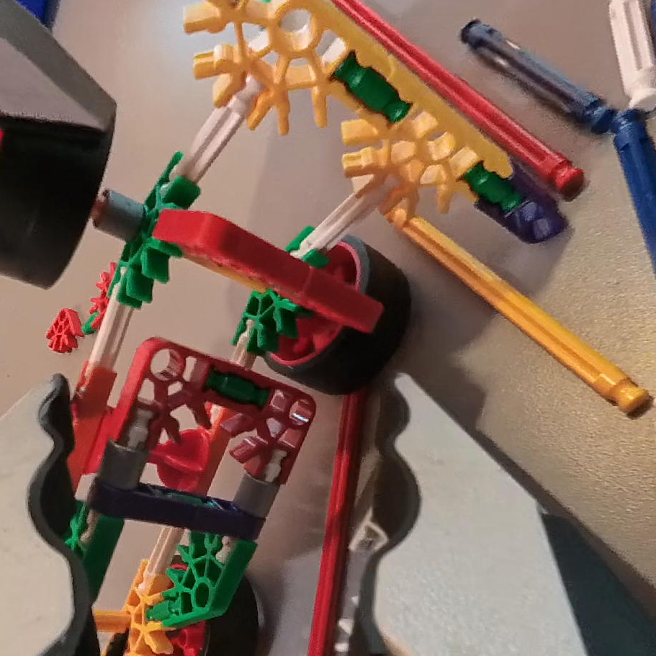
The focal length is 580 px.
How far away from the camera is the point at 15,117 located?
101 mm

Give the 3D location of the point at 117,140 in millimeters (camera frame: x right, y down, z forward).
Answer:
(-116, -96, 318)

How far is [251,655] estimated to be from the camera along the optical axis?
162 mm

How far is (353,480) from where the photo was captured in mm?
166

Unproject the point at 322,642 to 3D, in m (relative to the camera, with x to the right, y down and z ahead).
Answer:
(-0.002, 0.088, 0.150)

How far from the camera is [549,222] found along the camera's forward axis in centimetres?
15.5

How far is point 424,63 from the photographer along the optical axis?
19.4cm

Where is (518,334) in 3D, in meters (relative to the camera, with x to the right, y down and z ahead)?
(0.044, 0.004, 0.155)

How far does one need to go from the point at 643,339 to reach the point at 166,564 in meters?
0.128

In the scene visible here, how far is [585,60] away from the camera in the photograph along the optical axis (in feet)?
0.556

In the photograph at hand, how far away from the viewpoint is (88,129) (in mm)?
107

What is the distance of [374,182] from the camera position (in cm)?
13.9

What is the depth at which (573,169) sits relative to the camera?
15.6 centimetres
